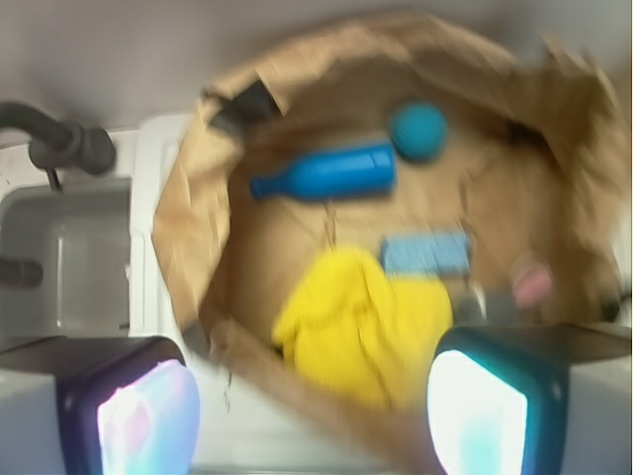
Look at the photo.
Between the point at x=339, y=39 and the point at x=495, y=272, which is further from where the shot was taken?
point at x=495, y=272
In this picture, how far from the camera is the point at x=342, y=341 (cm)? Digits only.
20.5
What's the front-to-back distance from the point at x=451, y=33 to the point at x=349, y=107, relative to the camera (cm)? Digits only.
8.3
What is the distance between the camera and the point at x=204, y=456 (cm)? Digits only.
25.1
